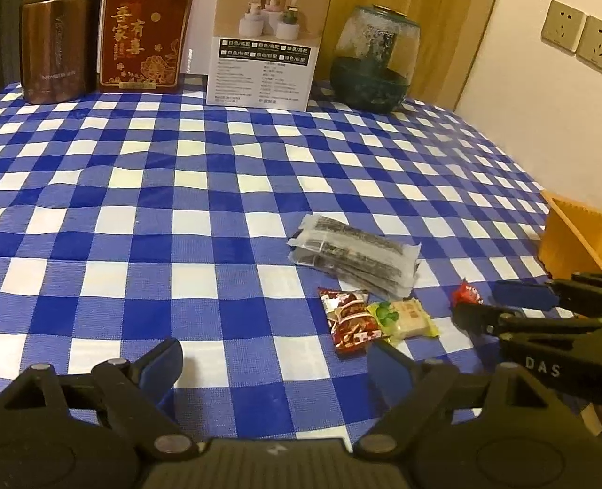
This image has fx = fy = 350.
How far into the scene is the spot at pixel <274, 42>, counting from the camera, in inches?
14.9 inches.
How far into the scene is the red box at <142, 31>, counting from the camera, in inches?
13.7 inches.
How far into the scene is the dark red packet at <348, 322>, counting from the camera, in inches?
7.9 inches.
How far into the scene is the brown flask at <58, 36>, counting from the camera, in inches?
11.6 inches.
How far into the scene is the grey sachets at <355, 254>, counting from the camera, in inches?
9.0 inches.
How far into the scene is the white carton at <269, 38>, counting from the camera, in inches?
14.7 inches.
